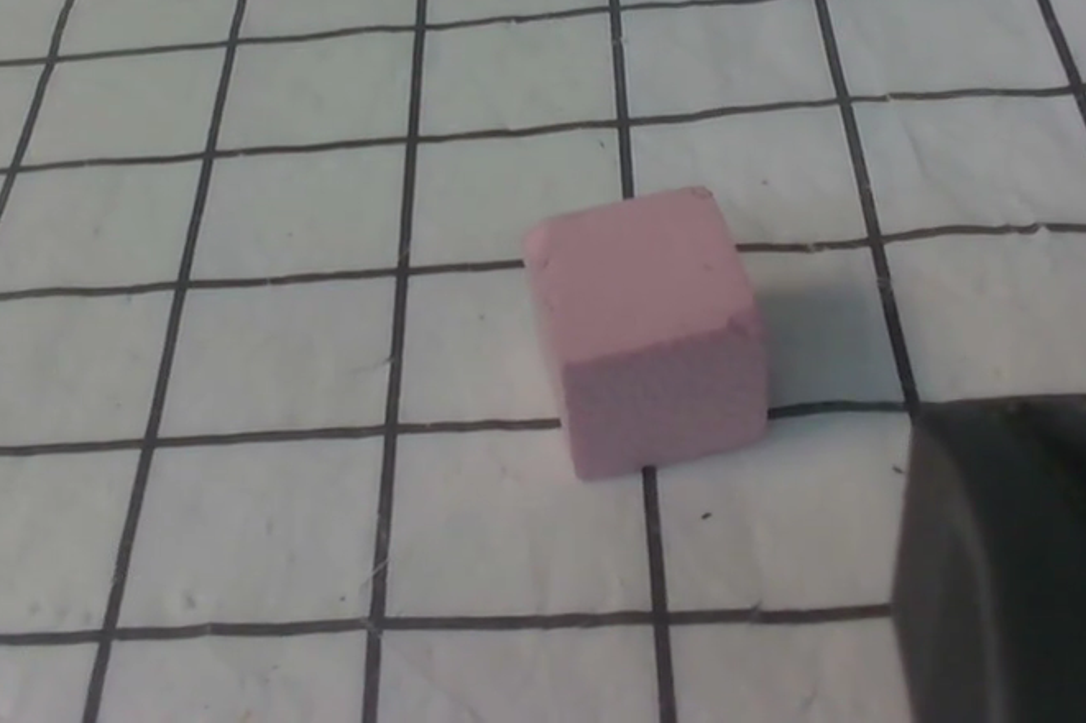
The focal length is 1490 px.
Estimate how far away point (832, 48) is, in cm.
33.9
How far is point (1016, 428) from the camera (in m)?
0.10
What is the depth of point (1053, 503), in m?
0.09
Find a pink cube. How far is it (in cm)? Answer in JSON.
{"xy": [651, 326], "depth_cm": 24.7}
